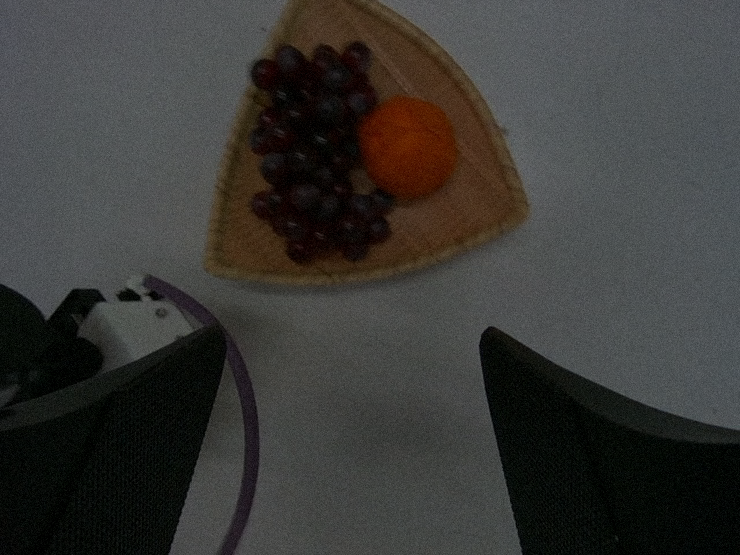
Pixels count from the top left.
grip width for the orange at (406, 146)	6.3 centimetres.
